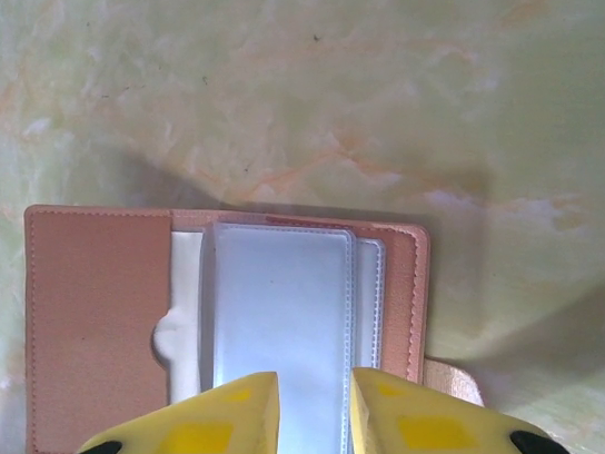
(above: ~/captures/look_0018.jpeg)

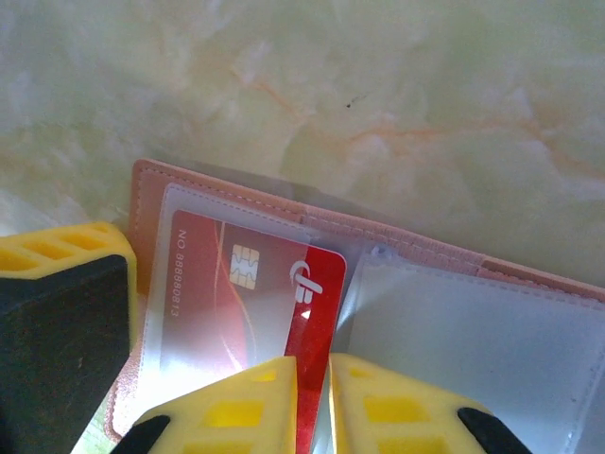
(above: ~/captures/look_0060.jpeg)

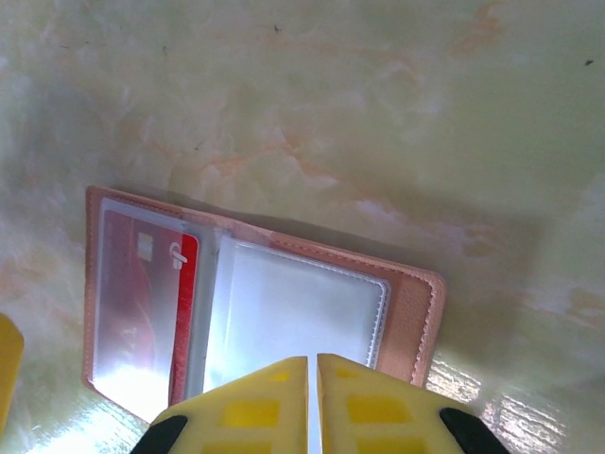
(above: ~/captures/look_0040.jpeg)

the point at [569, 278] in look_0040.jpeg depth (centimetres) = 9.5
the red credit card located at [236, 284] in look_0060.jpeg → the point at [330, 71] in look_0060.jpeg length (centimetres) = 6.5
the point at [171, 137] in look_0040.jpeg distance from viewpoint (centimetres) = 15.2
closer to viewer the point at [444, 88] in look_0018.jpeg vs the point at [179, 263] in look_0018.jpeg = point at [444, 88] in look_0018.jpeg
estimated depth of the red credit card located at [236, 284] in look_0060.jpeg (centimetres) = 11.0
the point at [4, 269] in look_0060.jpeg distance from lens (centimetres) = 7.5
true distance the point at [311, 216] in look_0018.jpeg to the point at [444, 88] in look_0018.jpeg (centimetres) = 5.9
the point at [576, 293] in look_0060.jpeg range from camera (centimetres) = 8.2
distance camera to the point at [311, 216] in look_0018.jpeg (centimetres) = 15.2
